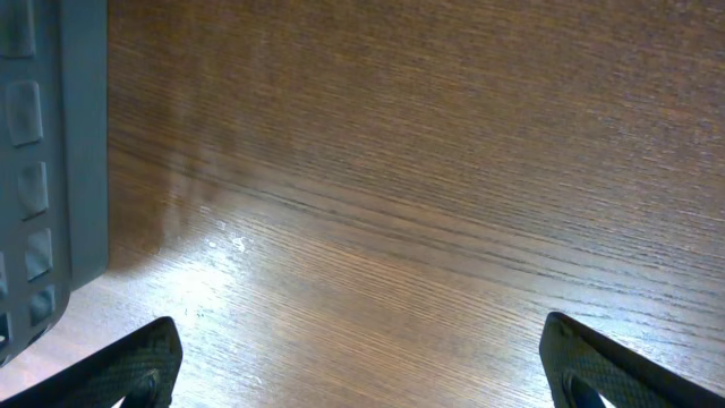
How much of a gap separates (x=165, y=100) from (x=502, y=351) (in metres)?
0.222

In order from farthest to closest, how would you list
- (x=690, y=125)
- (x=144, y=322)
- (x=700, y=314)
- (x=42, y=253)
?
(x=144, y=322), (x=42, y=253), (x=700, y=314), (x=690, y=125)

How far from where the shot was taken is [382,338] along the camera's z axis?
210 mm

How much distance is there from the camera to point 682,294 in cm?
15.9

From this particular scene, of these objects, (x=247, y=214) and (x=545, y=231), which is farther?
(x=247, y=214)

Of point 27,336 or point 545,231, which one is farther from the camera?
point 27,336

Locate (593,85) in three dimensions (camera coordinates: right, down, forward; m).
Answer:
(0.089, -0.046, 0.141)

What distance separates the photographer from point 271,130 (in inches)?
7.24

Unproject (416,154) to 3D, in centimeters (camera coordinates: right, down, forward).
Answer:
(2.4, -2.3, 16.9)

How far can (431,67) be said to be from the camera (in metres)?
0.155

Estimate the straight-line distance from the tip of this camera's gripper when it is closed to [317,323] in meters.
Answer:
0.132

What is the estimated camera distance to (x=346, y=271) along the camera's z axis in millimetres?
201

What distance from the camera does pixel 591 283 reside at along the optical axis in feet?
0.550

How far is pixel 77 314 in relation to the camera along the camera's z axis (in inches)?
11.02

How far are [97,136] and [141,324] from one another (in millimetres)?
140

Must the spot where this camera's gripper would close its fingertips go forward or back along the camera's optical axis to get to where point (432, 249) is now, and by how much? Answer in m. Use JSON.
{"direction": "forward", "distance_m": 0.088}

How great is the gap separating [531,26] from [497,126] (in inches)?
1.54

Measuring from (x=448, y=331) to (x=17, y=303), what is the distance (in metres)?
0.216

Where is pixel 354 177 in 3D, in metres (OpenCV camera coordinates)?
(-0.005, -0.013, 0.181)

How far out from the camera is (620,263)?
0.529ft

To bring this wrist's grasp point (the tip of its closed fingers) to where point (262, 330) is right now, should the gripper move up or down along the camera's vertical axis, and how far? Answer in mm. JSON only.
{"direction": "down", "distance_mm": 46}

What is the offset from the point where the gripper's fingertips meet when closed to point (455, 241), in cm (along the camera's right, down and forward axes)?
(4.6, -1.6, 8.3)

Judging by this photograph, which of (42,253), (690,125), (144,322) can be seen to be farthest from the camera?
(144,322)

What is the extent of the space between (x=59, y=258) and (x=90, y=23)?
122mm

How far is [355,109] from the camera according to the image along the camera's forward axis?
0.555 ft

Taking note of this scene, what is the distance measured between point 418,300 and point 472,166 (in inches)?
3.06
